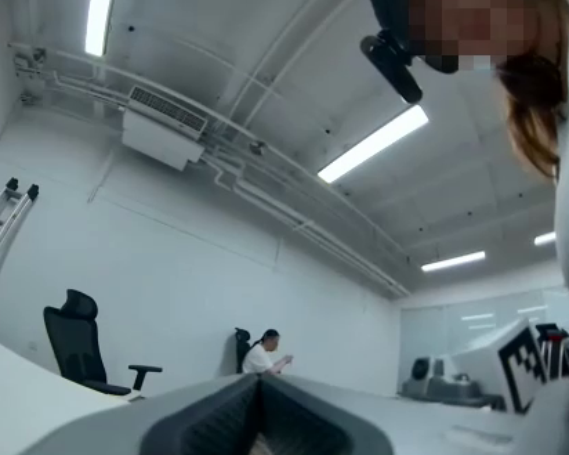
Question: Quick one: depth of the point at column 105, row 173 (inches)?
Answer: Maybe 74.0 in.

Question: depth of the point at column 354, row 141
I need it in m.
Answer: About 2.654 m.

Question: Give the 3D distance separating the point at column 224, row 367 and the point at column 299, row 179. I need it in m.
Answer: Looks like 2.653 m.

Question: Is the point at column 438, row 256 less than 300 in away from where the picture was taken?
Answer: Yes

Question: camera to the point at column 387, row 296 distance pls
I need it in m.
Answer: I'd say 4.633 m.

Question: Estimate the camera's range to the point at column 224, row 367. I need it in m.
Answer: About 1.874 m from the camera.

